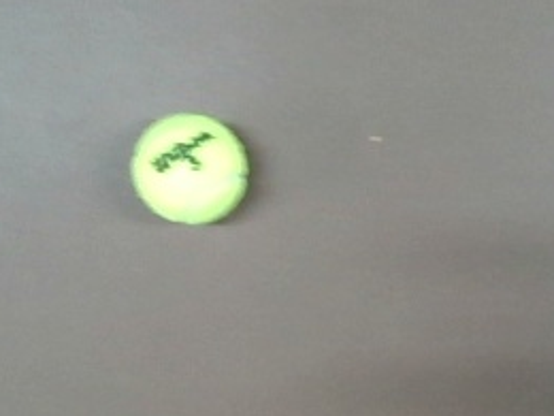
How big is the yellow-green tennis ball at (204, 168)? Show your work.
Actual size ≈ 7.0 cm
Endpoints: (133, 168), (248, 168)
Size in pixels = 248 - 133 = 115 px
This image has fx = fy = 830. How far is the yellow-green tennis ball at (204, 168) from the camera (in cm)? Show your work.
Depth = focal length * actual size / size in pixels = 830 * 7.0 / 115 = 50.5 cm
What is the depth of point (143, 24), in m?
0.533
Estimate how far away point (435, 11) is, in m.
0.539
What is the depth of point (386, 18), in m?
0.539
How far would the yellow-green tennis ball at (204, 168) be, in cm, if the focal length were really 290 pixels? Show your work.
Depth = focal length * actual size / size in pixels = 290 * 7.0 / 115 = 17.7 cm
